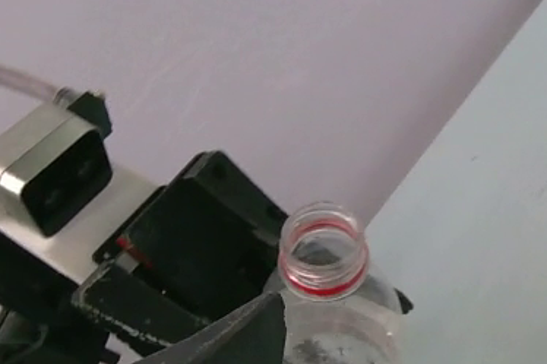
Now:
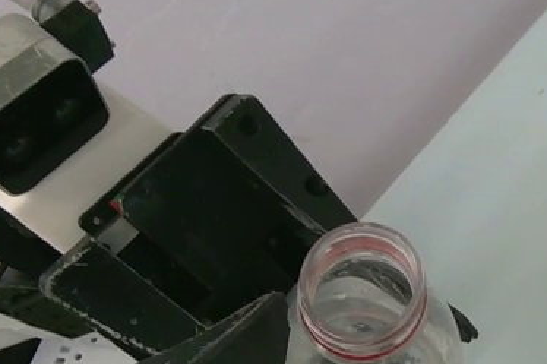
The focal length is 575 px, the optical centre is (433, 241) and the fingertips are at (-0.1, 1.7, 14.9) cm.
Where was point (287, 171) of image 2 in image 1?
[252, 203]
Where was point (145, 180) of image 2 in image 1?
[145, 218]
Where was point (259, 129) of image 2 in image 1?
[228, 174]
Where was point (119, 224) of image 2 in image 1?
[124, 257]
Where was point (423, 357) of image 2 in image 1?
[373, 334]
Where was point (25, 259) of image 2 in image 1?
[29, 308]
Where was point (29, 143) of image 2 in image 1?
[59, 195]
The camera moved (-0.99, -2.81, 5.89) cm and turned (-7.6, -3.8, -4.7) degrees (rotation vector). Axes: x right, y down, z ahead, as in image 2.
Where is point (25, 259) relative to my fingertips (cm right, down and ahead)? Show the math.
In image 1: (29, 308)
Lens distortion: small
Without the rotation = (29, 308) rotated by (7.6, 3.8, 4.7) degrees = (84, 200)
Shift in x = 84 - 25 = 59 px
Pixels from centre = 84 - 433 = -349 px
Depth = (focal length · move right - pixels from centre · move ahead) / shift = (575 · (-0.99) - (-349) · 5.89) / 59 = (-569.25 - (-2055.61)) / 59 = 1486.36 / 59 = 25.2 cm
Right of the camera ≈ -18.2 cm
Down from the camera ≈ 0.8 cm
From the fingertips = (right, down, depth) - fingertips = (-18.2, 0.8, 25.2) - (-0.1, 1.7, 14.9) = (-18.1, -0.9, 10.3) cm
Between the fingers? no
